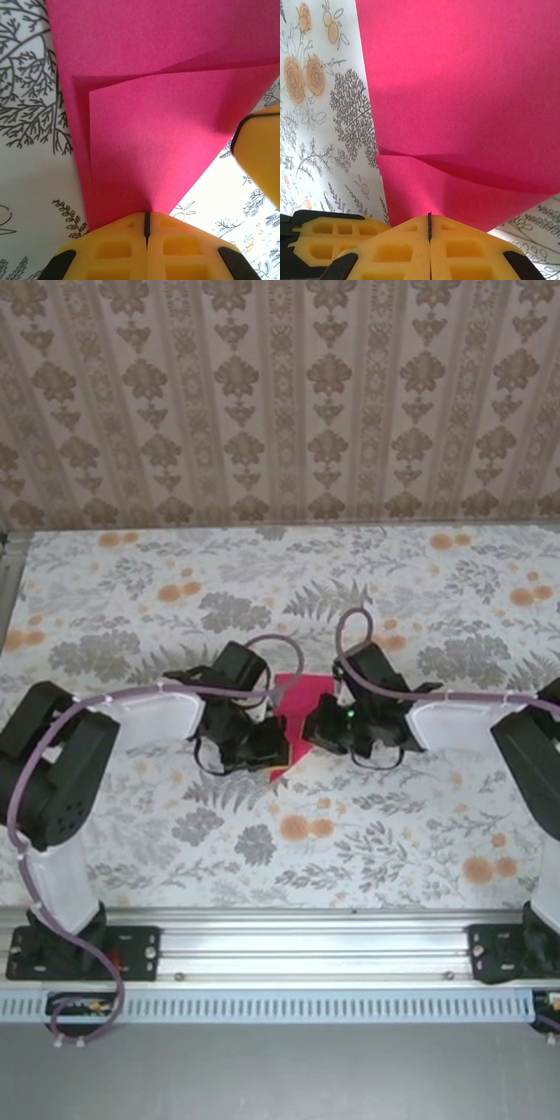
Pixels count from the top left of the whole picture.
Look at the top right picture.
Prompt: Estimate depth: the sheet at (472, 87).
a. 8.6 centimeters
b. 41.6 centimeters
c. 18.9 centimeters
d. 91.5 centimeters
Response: a. 8.6 centimeters

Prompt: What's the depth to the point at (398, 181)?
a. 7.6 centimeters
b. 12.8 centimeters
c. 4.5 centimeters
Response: b. 12.8 centimeters

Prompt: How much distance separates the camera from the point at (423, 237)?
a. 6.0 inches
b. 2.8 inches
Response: b. 2.8 inches

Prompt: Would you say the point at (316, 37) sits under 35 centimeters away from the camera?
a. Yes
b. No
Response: a. Yes

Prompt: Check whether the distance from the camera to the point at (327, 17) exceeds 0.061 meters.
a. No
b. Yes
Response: b. Yes

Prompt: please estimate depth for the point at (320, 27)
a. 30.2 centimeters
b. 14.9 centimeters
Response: b. 14.9 centimeters

